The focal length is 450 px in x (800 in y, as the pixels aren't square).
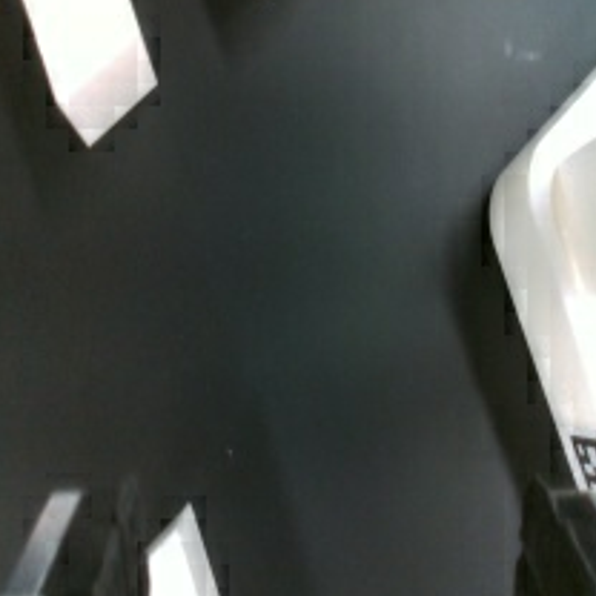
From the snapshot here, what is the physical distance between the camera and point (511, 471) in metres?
0.189

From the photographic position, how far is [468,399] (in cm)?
18.9

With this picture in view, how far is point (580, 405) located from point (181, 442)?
0.502ft

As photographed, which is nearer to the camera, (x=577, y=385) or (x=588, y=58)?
(x=577, y=385)

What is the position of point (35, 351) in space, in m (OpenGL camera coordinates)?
(-0.100, -0.011, -0.174)

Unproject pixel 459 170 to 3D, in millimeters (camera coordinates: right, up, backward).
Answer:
(69, 31, -193)

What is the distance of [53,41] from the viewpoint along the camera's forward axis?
0.488 ft

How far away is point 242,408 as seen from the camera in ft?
0.590

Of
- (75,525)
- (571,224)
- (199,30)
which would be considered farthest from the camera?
(199,30)

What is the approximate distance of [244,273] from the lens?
0.183 meters

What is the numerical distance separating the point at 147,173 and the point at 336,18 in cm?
8.7

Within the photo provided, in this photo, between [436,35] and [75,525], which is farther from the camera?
[436,35]

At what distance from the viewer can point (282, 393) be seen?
0.182m

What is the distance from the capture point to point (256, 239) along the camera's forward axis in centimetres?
18.4

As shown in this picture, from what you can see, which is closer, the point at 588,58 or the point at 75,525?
the point at 75,525

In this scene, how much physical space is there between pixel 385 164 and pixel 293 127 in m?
0.040

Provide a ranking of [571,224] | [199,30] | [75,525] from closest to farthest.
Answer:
[75,525]
[571,224]
[199,30]

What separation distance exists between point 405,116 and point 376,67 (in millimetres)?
17

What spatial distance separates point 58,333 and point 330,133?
116mm

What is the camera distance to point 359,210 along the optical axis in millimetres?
188

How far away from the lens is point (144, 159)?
182mm

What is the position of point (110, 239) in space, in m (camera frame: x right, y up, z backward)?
(-0.074, 0.013, -0.179)

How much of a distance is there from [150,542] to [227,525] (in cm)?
2.9
